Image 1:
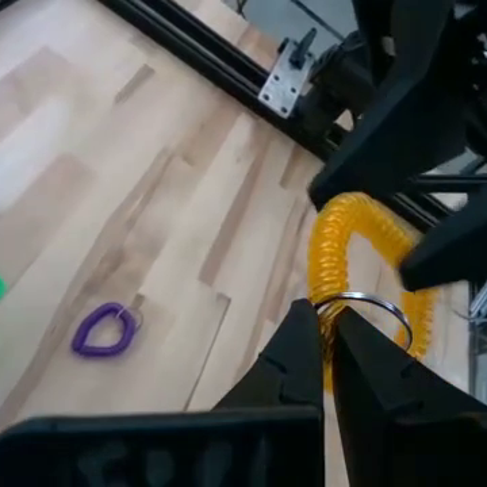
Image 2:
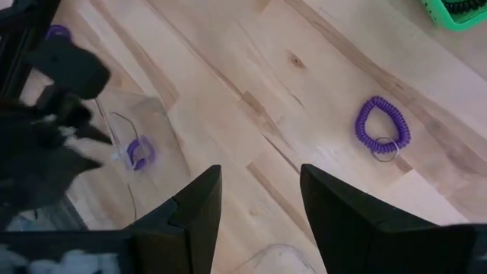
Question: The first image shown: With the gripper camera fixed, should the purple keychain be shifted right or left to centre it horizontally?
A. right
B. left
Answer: A.

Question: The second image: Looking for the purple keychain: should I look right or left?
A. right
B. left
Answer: A.

